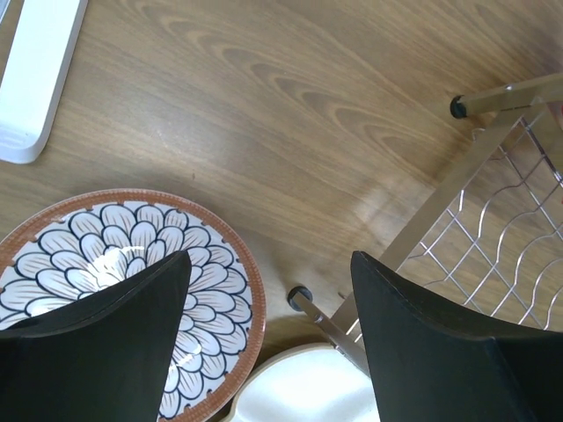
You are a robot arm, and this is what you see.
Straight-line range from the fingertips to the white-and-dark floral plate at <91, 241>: 18.1 centimeters.
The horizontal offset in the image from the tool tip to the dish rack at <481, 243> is 23.8 centimeters right.
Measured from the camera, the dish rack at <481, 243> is 39.9 centimeters away.
